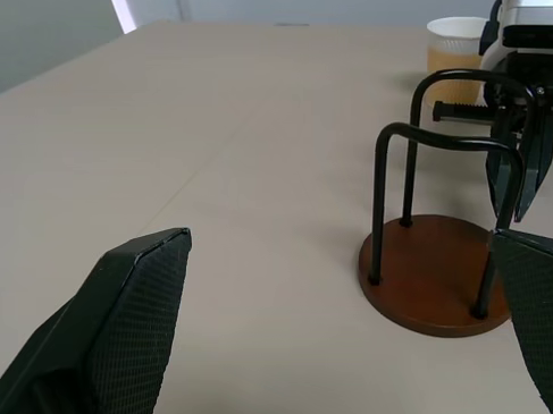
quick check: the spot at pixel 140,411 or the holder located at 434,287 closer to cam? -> the spot at pixel 140,411
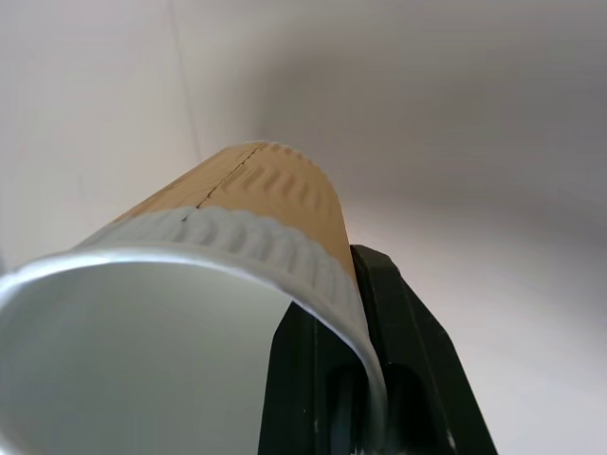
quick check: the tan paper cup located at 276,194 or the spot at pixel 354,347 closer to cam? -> the spot at pixel 354,347
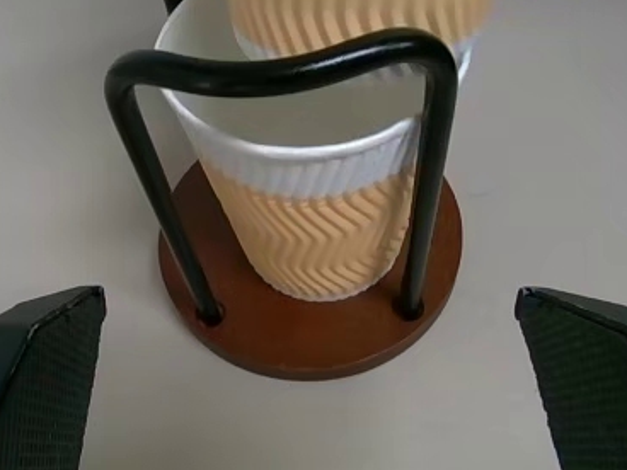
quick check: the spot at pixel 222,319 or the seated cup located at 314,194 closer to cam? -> the seated cup located at 314,194
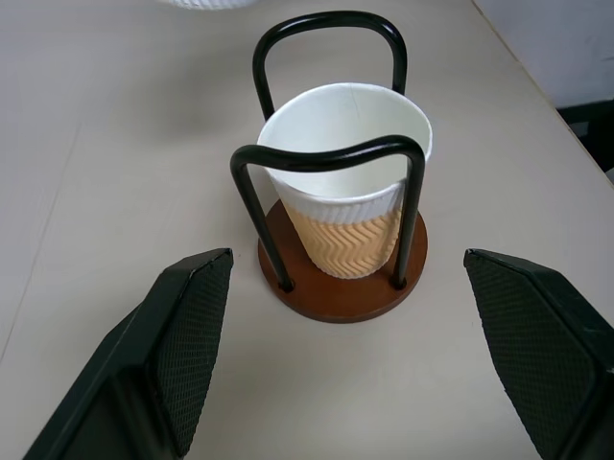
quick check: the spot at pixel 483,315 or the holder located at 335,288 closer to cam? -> the spot at pixel 483,315
